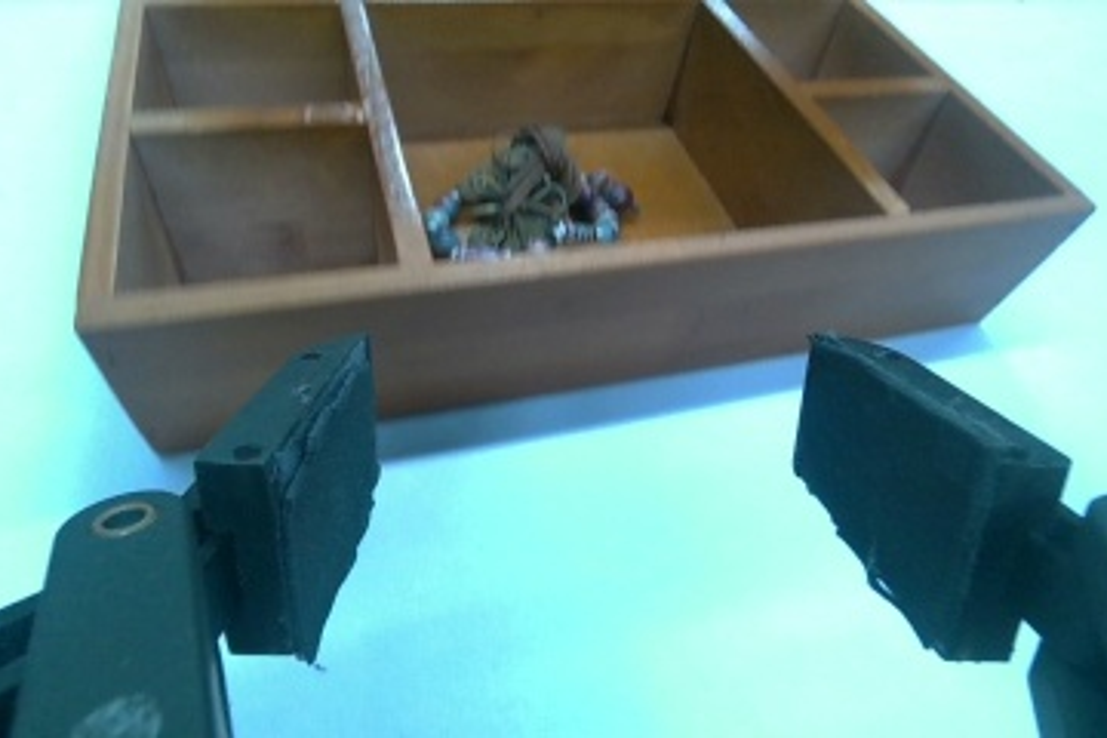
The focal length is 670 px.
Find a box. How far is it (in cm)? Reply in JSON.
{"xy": [853, 207], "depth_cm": 18.4}
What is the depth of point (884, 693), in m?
0.148
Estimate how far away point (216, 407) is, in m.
0.152
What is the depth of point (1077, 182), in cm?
29.0
